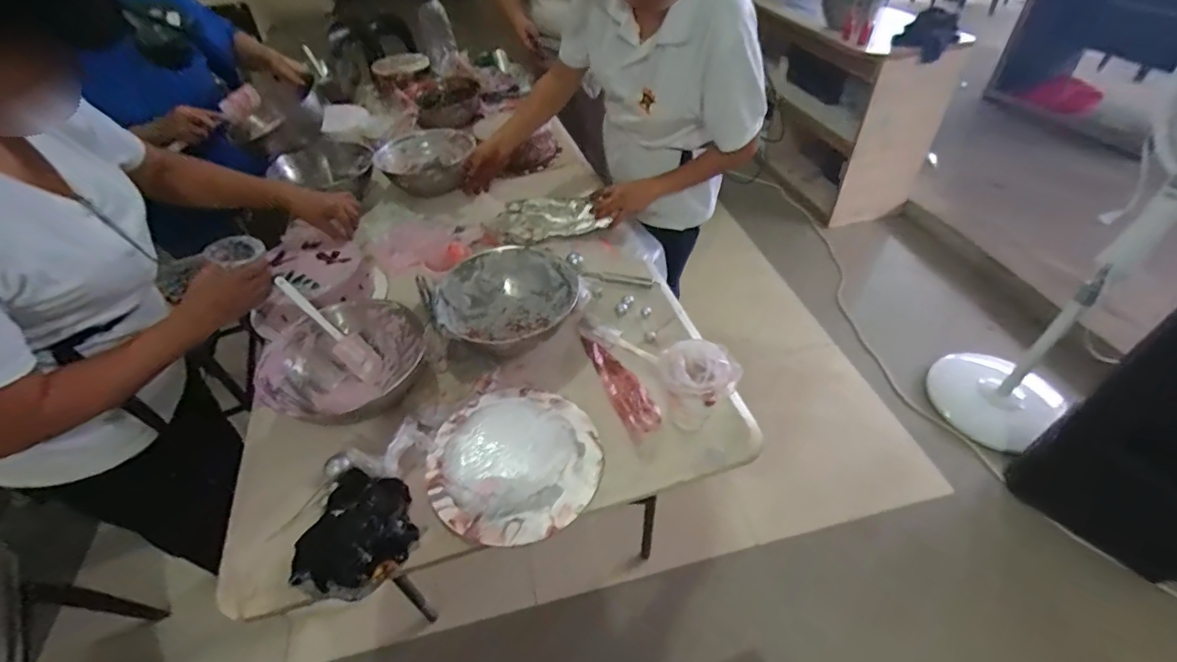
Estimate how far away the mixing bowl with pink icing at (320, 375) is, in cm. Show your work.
Edge pixels: (257, 361), (423, 361)
Real size: about 26.7 cm
Size in the image = 423 - 257 = 166 px
Focal length: about 510 px
Depth = focal length * real size / size in the image = 510 * 26.7 / 166 = 82.0 cm
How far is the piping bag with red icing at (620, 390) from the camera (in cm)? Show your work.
Edge pixels: (581, 333), (643, 441)
Real size: about 19.8 cm
Size in the image = sqrt((643 - 581)^2 + (441 - 333)^2) = 125 px
Depth = focal length * real size / size in the image = 510 * 19.8 / 125 = 80.8 cm
